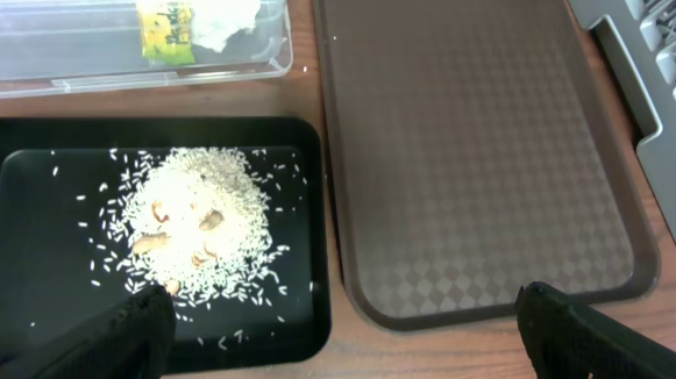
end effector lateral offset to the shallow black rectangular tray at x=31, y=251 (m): 0.238 left
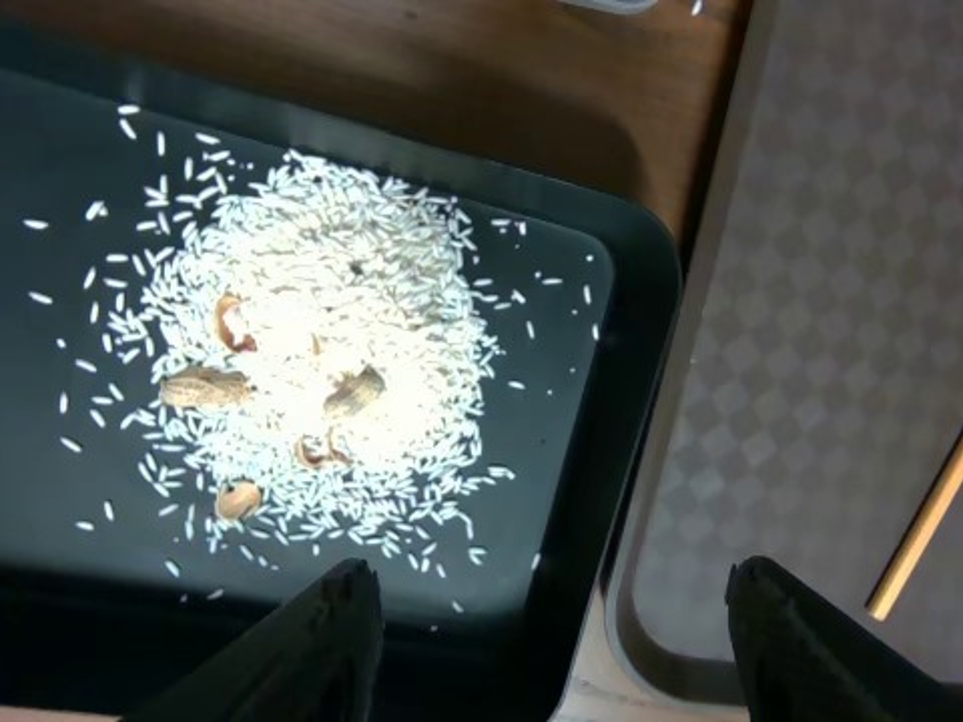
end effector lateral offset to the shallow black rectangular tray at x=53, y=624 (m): 0.165 left
